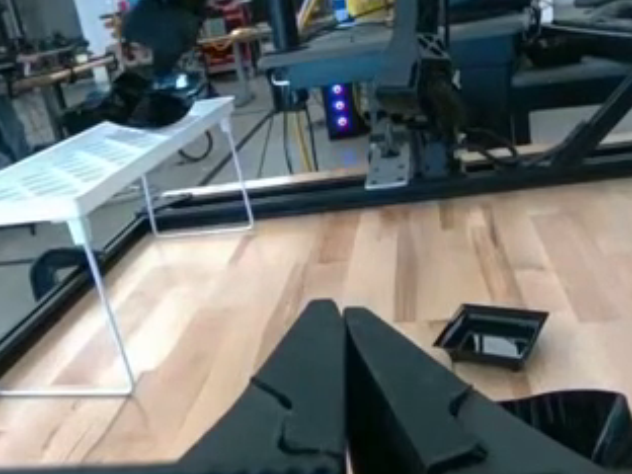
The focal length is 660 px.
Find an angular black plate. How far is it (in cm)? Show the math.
Location: (489, 335)
Endpoints: (444, 329), (534, 342)
Size in the image = √((534 - 444)² + (342 - 329)²) = 91 px
Actual size ≈ 5.8 cm
Distance = focal length × actual size / size in the image = 660 × 5.8 / 91 = 42.1 cm
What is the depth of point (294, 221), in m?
0.690
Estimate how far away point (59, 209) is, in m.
0.421
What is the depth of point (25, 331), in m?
0.565
